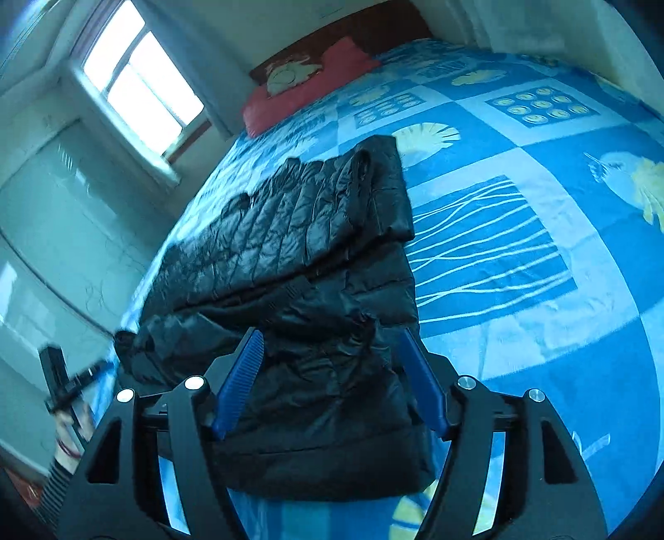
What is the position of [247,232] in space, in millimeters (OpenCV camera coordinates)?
(-122, -52, 349)

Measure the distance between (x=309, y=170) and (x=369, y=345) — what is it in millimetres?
332

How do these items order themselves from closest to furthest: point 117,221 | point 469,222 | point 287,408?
point 287,408 < point 469,222 < point 117,221

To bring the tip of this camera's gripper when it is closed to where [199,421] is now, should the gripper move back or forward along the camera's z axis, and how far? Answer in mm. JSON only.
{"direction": "back", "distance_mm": 74}

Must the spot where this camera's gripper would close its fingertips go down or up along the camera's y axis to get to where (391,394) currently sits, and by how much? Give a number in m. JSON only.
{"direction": "down", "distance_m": 0.044}

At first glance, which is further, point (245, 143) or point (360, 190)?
point (245, 143)

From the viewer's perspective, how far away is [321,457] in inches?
5.48

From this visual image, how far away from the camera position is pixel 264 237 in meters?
0.324

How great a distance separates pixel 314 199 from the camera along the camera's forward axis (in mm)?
316

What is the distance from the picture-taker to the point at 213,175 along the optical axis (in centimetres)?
115.8

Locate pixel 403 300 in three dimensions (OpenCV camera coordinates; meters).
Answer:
(0.052, 0.023, 0.181)

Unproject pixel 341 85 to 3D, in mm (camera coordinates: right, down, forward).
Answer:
(43, -878, 993)

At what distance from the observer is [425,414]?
0.072 meters

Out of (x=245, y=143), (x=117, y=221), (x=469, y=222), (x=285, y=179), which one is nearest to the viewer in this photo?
(x=469, y=222)

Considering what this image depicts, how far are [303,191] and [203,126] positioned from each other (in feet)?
6.340

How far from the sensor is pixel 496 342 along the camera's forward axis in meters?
0.137

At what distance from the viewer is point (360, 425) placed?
0.144m

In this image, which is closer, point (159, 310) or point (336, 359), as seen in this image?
point (336, 359)

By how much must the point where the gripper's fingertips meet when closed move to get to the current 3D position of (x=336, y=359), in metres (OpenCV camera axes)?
(0.002, 0.031, 0.051)

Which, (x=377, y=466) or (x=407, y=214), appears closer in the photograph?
(x=377, y=466)

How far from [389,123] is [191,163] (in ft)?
6.823

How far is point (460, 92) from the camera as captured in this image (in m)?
0.368

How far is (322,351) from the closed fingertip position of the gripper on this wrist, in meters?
0.067

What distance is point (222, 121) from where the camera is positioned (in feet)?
4.834

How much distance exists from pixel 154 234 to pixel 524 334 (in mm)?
2762

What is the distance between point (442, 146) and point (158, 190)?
2603 millimetres

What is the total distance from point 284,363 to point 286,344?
0.056 feet
